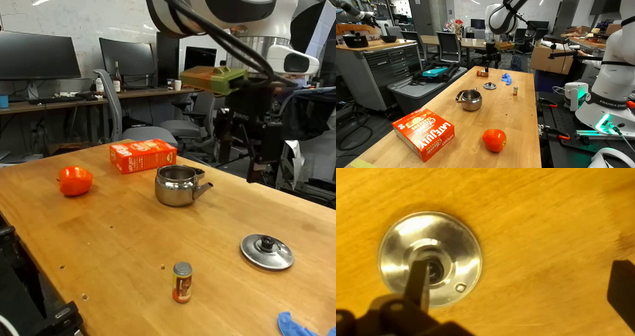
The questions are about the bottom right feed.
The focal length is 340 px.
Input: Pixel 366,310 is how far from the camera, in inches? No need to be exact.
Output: Roughly 13 in.
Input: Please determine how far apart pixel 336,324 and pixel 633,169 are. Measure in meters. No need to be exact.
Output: Roughly 0.29 m.
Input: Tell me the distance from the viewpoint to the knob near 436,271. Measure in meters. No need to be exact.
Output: Roughly 0.30 m.
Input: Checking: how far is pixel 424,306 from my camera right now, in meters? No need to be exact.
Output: Roughly 0.14 m.
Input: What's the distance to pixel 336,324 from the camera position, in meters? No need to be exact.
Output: Roughly 0.10 m.
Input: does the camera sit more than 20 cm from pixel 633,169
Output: Yes.
